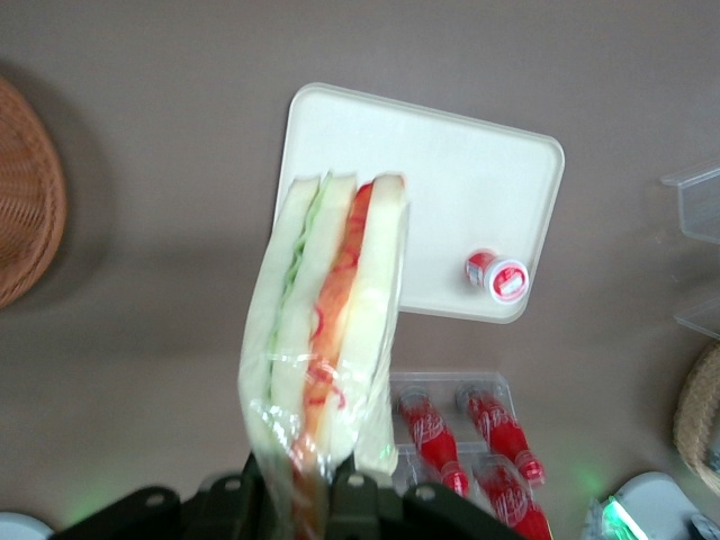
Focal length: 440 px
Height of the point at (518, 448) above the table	11.6 centimeters.
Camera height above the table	57.4 centimeters.
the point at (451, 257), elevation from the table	0.0 centimeters.
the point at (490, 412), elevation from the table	5.9 centimeters.
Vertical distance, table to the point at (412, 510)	48.5 centimeters.
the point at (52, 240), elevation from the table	5.8 centimeters.
